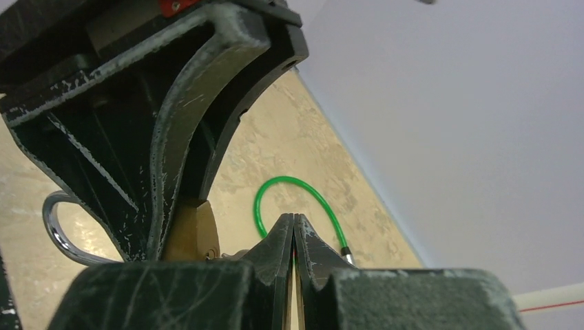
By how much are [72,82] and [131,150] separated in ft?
0.10

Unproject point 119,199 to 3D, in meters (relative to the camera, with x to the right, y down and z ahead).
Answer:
(-0.073, 0.013, 0.121)

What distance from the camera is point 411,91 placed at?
0.70 meters

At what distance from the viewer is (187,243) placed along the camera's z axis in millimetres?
128

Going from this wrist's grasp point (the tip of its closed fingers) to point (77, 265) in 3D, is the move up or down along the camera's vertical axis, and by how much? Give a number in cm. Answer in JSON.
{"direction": "down", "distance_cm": 10.5}

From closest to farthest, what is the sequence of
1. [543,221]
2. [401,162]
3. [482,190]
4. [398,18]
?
[543,221], [482,190], [398,18], [401,162]

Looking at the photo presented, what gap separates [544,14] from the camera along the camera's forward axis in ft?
1.65

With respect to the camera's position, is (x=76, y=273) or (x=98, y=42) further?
(x=76, y=273)

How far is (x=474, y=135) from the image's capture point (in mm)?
628

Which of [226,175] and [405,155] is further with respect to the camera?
[405,155]

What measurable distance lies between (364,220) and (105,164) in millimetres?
672

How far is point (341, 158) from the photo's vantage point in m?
0.81

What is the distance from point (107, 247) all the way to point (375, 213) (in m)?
0.58

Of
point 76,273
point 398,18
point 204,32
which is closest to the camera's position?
point 204,32

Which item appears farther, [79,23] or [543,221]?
[543,221]

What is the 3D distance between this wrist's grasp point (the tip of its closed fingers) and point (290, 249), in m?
0.05

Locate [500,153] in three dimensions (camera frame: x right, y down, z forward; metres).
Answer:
(0.412, -0.031, 0.602)

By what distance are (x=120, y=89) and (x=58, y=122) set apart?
0.086 ft

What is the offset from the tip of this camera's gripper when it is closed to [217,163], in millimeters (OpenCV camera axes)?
(-35, -29, -9)

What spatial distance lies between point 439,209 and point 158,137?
2.444 ft

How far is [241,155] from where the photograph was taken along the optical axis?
637mm

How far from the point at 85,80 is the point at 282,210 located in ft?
1.78

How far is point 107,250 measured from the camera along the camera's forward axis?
0.43m

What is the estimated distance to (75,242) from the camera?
0.41 metres

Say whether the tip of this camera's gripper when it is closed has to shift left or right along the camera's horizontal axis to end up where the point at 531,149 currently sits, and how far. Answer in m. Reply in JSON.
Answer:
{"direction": "right", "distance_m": 0.447}

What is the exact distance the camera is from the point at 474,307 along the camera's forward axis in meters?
0.03

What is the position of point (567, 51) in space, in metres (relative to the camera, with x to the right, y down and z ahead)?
(0.450, -0.195, 0.492)
